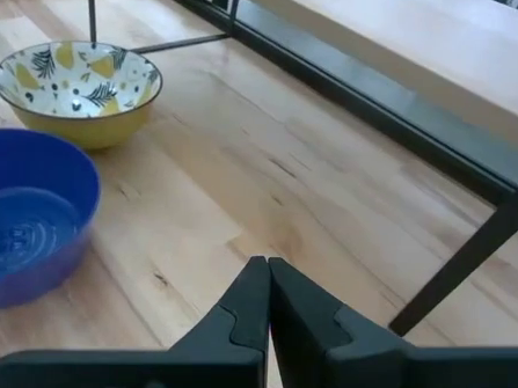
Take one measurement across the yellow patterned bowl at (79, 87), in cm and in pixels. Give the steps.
Real span ≈ 11.9 cm
Edges: (3, 60), (147, 114)
Apparent span = sqrt((147 - 3)^2 + (114 - 60)^2) = 154 px
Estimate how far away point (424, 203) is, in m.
0.332
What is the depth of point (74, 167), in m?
0.247
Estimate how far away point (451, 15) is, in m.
0.233
